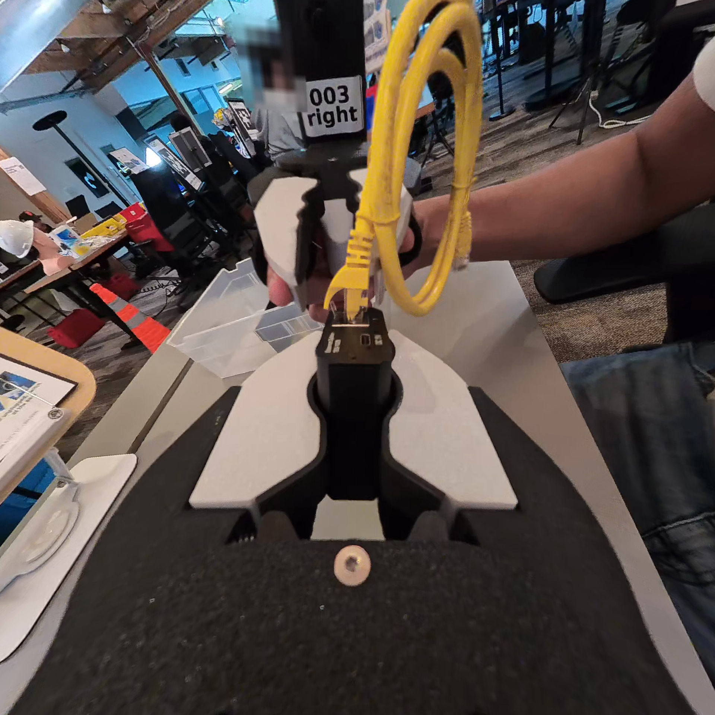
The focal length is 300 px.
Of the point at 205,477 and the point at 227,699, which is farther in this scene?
the point at 205,477

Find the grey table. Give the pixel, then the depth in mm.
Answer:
[483,309], 372 mm

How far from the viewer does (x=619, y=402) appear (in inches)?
12.22

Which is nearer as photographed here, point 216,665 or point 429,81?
point 216,665

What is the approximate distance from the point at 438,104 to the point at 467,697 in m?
4.539

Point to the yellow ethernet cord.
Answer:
(429,162)

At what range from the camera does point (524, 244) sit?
0.303 metres

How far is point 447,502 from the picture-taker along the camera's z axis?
2.47 inches

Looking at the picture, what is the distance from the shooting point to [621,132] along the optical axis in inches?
75.83

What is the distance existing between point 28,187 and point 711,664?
6754mm

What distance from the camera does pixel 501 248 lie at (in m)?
0.304

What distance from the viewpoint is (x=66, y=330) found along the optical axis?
3.440 meters

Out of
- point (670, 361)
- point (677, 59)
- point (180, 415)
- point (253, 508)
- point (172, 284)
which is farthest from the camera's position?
point (172, 284)

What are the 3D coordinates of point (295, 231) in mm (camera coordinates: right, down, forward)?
(-25, -50, 120)

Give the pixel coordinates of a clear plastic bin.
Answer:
(216, 333)

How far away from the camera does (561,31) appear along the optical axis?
11.710 feet

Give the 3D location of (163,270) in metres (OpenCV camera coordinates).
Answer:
(-2.919, -1.312, 4.508)

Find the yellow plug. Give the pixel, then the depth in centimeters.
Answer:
(350, 305), 10.0 centimeters

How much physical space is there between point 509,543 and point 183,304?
11.565ft

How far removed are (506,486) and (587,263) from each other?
384 mm

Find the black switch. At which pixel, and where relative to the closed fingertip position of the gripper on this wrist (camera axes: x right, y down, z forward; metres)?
[354, 371], offset (0.000, 0.013, -0.065)

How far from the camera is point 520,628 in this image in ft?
0.140
